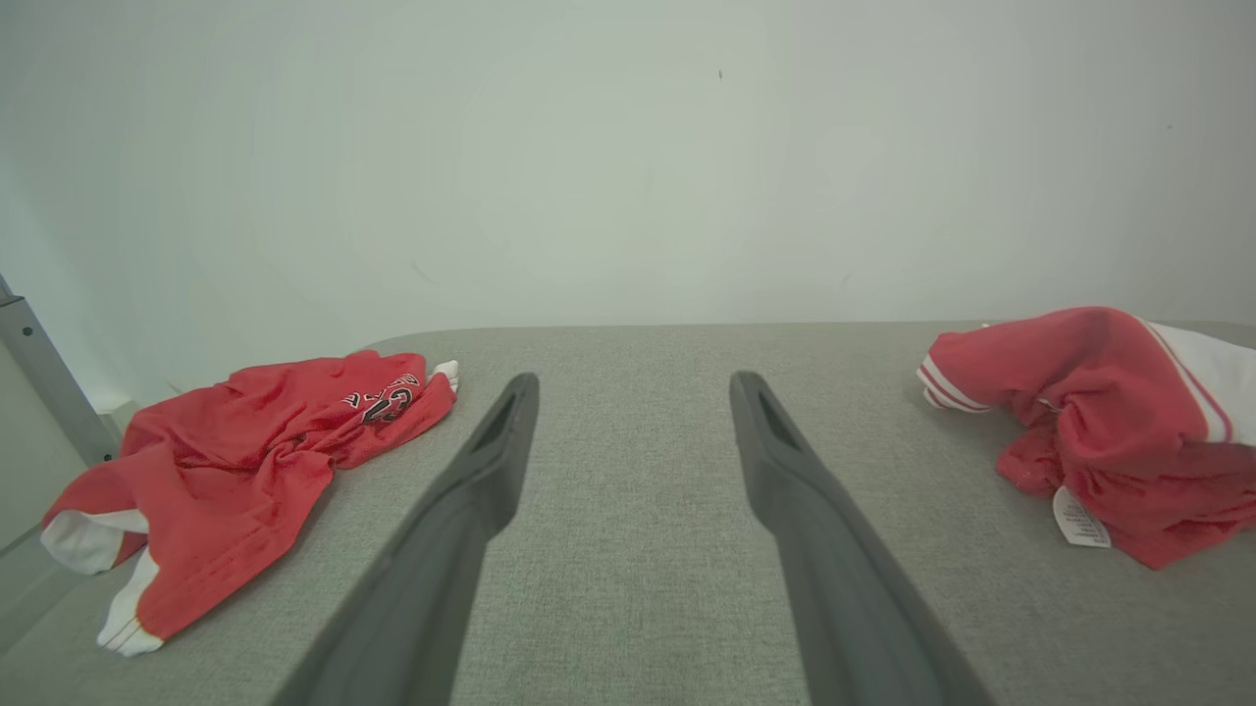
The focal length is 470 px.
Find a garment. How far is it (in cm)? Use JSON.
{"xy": [1099, 421], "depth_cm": 21.8}
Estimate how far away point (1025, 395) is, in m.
0.266
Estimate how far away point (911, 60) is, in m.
0.531
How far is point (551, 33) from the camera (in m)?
0.527
